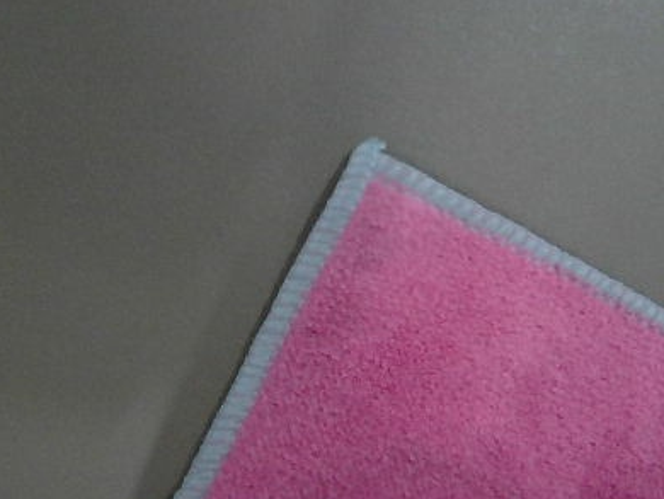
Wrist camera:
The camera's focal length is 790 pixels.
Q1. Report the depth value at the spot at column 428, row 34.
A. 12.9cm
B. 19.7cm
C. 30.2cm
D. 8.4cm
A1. B.

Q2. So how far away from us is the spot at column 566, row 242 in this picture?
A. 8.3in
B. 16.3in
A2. A.

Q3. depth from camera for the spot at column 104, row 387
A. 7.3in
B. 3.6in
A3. A.

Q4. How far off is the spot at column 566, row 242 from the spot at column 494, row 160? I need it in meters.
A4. 0.031m

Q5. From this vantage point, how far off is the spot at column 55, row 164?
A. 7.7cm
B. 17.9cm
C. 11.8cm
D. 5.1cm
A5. B.

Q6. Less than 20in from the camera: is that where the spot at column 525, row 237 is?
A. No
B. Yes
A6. B.

